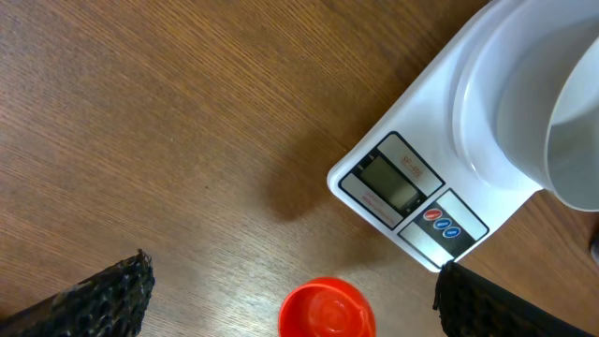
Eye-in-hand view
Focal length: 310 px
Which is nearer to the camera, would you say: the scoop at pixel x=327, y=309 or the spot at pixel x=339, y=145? The scoop at pixel x=327, y=309
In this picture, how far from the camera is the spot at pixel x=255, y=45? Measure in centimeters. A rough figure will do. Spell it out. Nineteen centimetres
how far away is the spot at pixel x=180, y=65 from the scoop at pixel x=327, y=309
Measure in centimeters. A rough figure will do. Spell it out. Eighteen centimetres
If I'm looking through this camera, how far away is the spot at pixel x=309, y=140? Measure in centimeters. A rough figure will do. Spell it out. Twenty-two centimetres
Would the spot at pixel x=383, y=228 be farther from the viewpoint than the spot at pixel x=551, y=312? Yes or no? No
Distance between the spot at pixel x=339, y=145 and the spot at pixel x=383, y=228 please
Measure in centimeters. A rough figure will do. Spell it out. Eight centimetres
